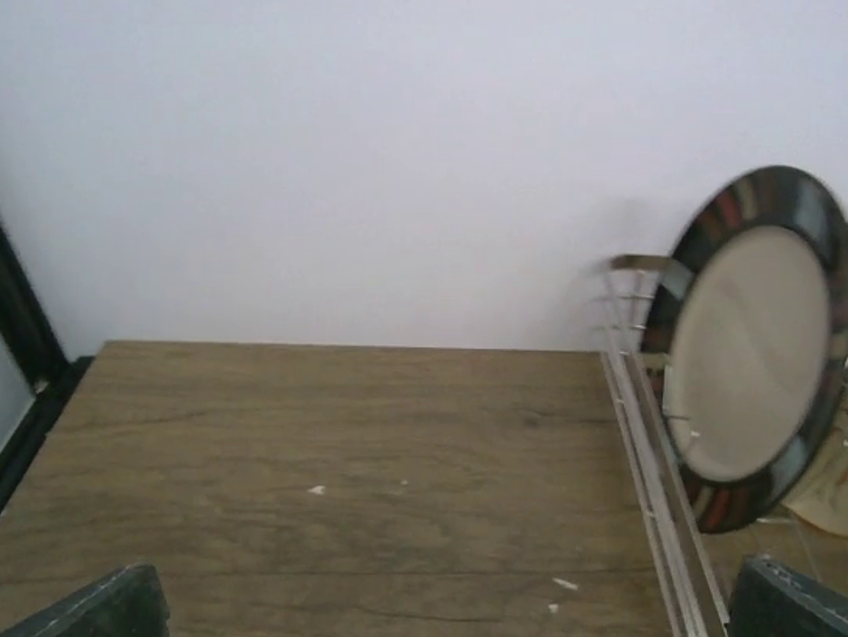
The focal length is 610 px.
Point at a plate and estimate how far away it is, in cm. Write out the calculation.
Pixel: (750, 327)
Opposite edges: (699, 528), (794, 169)
Span in the image = √((794 − 699)² + (528 − 169)²) = 371 px
Physical span ≈ 21.3 cm
Distance = focal length × physical span / span in the image = 610 × 21.3 / 371 = 35.0 cm
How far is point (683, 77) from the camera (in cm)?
41.1
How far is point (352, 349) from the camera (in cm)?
55.9
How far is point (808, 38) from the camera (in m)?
0.396
